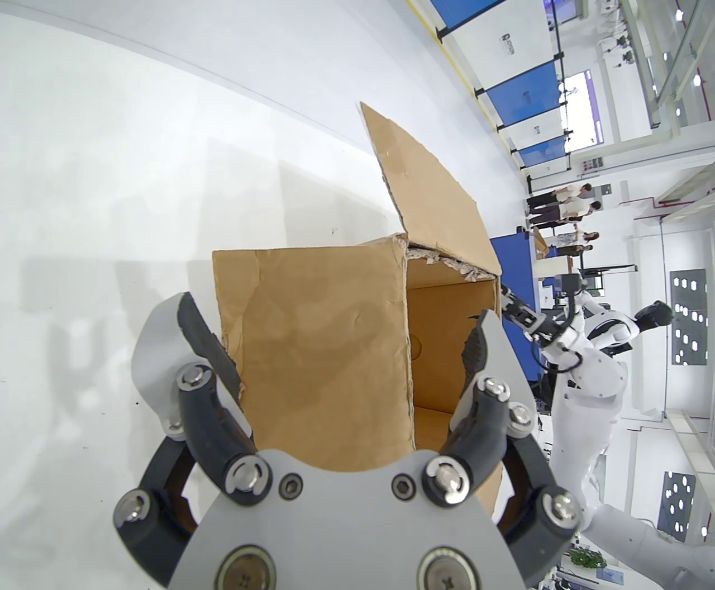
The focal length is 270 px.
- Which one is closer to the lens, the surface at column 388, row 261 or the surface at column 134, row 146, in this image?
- the surface at column 388, row 261
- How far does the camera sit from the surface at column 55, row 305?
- 15.6 cm
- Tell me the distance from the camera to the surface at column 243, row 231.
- 26.1 cm
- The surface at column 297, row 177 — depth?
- 31.9 cm
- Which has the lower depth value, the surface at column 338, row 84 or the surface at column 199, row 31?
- the surface at column 199, row 31
